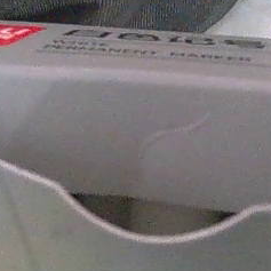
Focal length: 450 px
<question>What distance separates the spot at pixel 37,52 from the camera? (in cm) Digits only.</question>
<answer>6</answer>
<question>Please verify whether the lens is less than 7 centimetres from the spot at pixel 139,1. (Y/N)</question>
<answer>N</answer>
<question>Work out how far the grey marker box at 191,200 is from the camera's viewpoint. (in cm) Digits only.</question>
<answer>6</answer>
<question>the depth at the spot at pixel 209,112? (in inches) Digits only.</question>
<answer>2</answer>
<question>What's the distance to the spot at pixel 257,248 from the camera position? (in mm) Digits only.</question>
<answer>44</answer>
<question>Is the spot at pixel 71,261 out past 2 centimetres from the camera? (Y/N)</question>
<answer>Y</answer>
